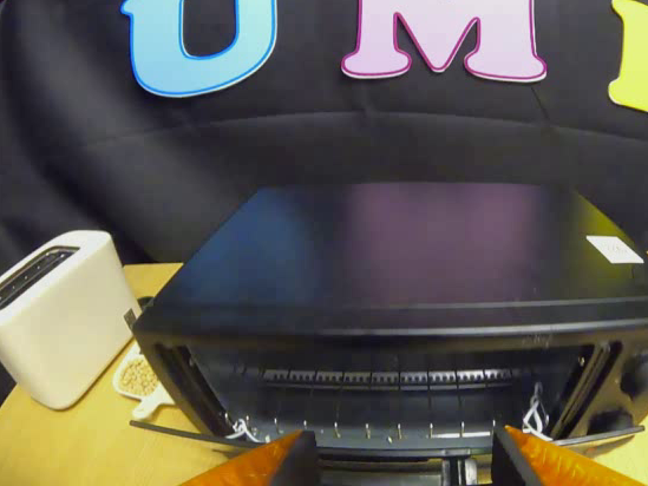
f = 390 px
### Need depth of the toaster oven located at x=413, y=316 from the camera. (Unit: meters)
It's roughly 0.182 meters from the lens.

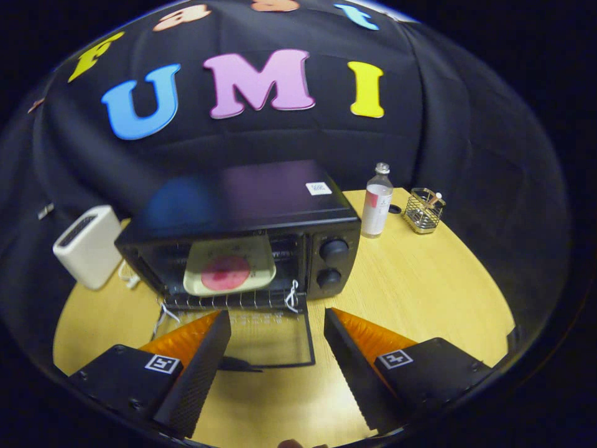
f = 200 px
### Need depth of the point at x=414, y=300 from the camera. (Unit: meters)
It's roughly 0.300 meters from the lens.

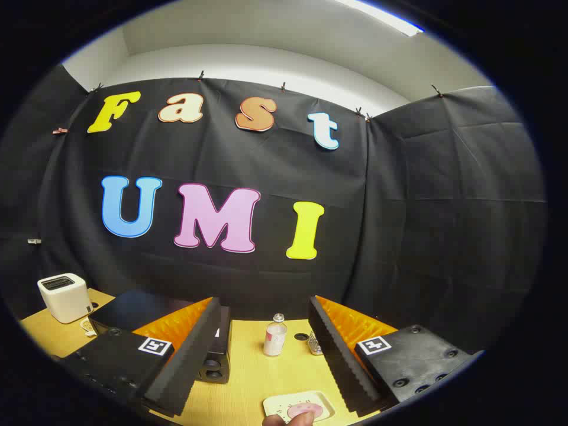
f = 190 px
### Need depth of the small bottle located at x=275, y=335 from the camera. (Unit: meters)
It's roughly 0.445 meters from the lens.

